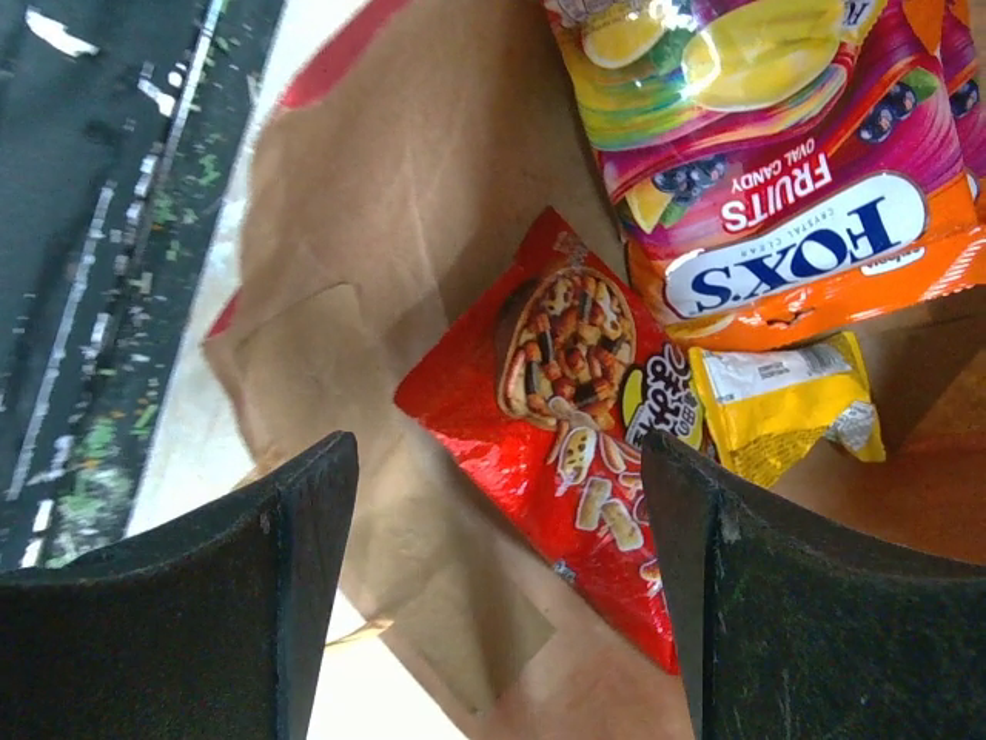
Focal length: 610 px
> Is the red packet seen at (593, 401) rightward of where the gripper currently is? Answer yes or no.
yes
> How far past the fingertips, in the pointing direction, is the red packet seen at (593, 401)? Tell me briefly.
About 41 mm along the axis.
